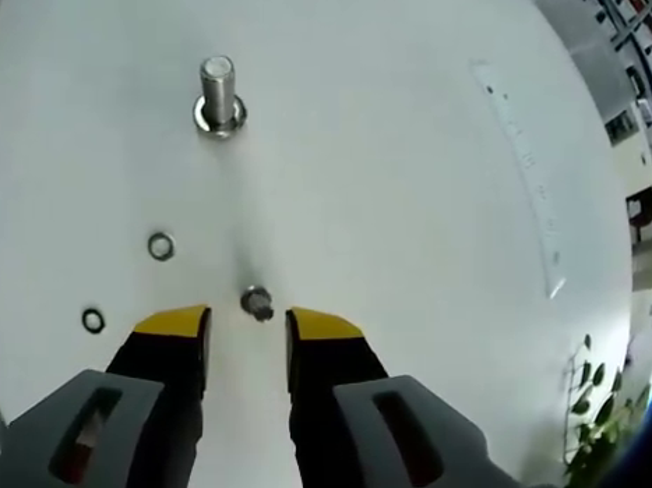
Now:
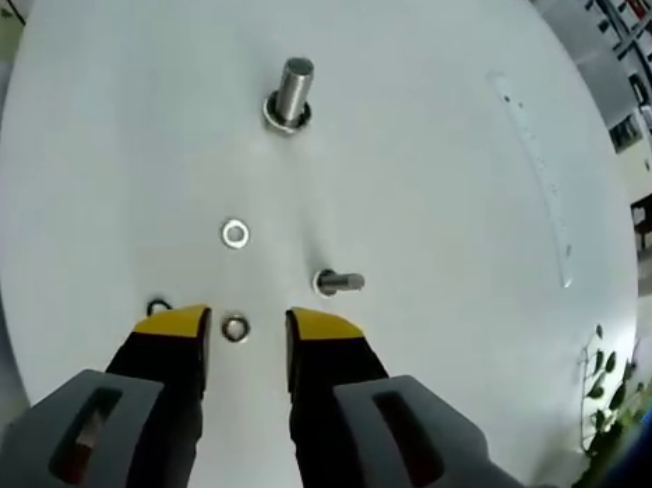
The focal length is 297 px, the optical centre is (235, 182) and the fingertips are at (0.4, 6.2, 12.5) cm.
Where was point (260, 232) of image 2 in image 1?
[189, 244]
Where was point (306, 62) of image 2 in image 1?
[225, 62]
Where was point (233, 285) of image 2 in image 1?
[161, 299]
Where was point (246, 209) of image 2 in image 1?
[174, 221]
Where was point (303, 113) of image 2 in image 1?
[236, 116]
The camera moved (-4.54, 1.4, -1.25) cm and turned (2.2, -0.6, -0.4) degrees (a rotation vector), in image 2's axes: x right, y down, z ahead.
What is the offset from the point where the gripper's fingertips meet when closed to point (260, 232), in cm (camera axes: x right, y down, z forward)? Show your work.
In image 1: (189, 244)
Lens distortion: small
With the camera's turn undone = (189, 244) rotated by (-2.2, 0.6, 0.4) degrees = (191, 256)
Disparity in x = 191 − 260 = -69 px
Pixels from centre = 191 − 235 = -44 px
Depth = (focal length × move right − pixels from centre × move ahead) / disparity = (297 × (-4.54) − (-44) × (-1.25)) / (-69) = (-1348.38 − 55) / (-69) = -1403.38 / (-69) = 20.3 cm
Right of the camera = (x − centre x) × depth / focal length = (260 − 235) × 20.3 / 297 = 1.7 cm
Down from the camera = (y − centre y) × depth / focal length = (232 − 182) × 20.3 / 297 = 3.4 cm
Offset = (right, down, depth) − fingertips = (1.7, 3.4, 20.3) − (0.4, 6.2, 12.5) = (1.3, -2.8, 7.8) cm
Would the fingertips close on that exact spot? no
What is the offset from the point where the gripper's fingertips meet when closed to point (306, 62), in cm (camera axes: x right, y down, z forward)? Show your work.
In image 1: (225, 62)
Lens distortion: too large to triangulate
Depth ≈ 16.8 cm
Right of the camera ≈ 4.4 cm
Down from the camera ≈ -7.4 cm
Offset = (right, down, depth) − fingertips = (4.4, -7.4, 16.8) − (0.4, 6.2, 12.5) = (4.0, -13.6, 4.3) cm
Would the fingertips close on that exact spot? no
